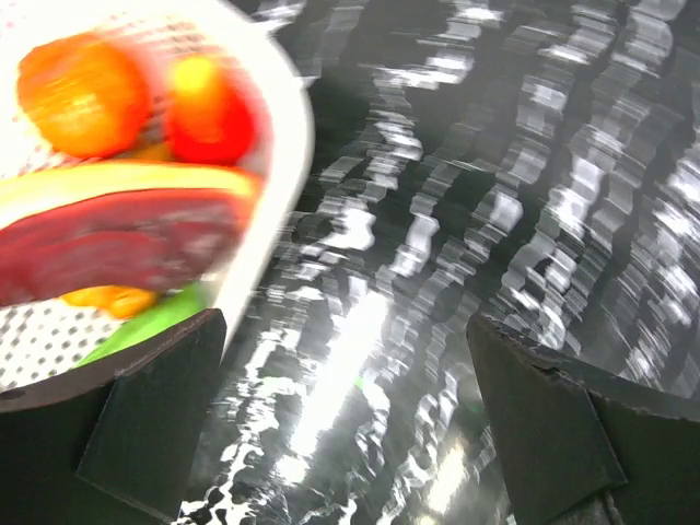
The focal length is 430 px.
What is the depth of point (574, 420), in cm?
8.2
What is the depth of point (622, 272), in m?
0.374
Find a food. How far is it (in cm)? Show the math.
Location: (83, 93)
Edges: (29, 118), (143, 75)
Apparent size = √((143 − 29)² + (118 − 75)²) = 122 px
True size ≈ 6.8 cm
Distance from the camera = focal length × true size ÷ apparent size = 430 × 6.8 ÷ 122 = 24.0 cm
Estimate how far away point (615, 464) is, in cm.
7.0
